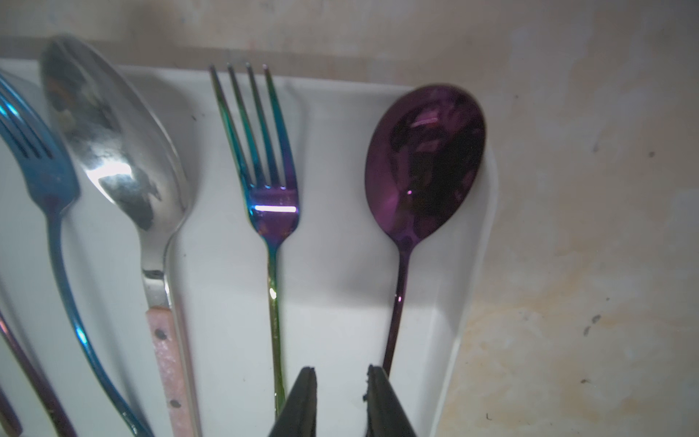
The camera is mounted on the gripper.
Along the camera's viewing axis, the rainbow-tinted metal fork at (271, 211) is 99 mm out.
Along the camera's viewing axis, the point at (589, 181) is 96 mm out.
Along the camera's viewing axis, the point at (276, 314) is 118 mm out.
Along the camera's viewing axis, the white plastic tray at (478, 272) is 109 mm out.
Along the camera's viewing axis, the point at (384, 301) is 116 mm out.
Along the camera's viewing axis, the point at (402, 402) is 135 mm out.
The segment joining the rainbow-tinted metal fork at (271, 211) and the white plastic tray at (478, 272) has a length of 93 mm.
